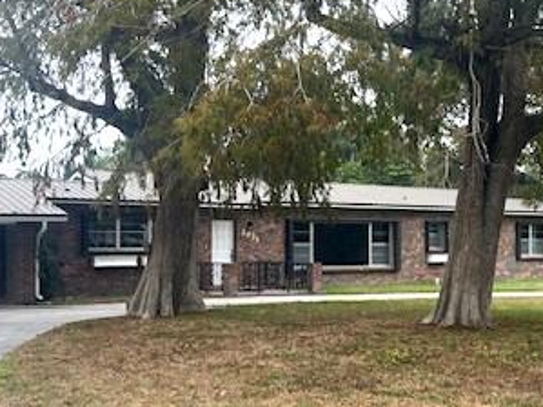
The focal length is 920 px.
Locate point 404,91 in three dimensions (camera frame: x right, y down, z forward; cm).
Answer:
(154, -130, 1064)

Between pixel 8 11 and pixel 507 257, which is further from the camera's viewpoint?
pixel 507 257

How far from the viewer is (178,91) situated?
43.6 feet

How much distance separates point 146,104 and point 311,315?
187 inches

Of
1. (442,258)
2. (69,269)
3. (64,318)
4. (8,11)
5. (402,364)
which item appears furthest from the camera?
(442,258)

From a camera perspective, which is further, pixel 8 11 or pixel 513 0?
pixel 8 11

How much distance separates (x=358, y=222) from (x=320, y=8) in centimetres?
1794

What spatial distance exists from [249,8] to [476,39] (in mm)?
2821

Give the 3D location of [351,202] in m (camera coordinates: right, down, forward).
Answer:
(2.41, -0.02, 27.55)

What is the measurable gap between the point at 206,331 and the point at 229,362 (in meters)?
3.33

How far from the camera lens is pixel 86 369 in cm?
1082

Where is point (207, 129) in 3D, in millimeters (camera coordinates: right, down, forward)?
(-643, -751, 9552)

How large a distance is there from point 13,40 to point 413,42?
18.1ft

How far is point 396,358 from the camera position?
10597 mm

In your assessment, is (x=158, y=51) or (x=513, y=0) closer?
(x=513, y=0)

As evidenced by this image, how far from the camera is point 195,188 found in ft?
47.7

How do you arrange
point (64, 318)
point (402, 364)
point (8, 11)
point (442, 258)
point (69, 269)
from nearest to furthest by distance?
1. point (402, 364)
2. point (8, 11)
3. point (64, 318)
4. point (69, 269)
5. point (442, 258)

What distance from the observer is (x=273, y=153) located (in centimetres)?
977

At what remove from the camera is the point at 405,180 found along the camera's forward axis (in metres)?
45.0

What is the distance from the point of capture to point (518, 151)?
44.9ft

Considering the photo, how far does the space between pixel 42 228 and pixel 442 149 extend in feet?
36.3

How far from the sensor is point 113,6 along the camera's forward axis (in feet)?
35.8

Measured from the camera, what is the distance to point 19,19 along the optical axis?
42.3 feet
